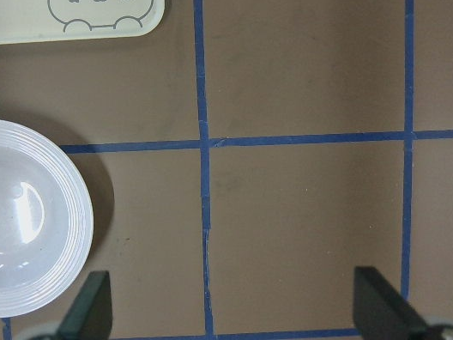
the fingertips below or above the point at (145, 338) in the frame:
above
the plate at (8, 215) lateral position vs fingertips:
left 0.237 m
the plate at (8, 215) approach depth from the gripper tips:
0.299 m
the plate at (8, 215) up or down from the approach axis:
down
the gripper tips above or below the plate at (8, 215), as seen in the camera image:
below
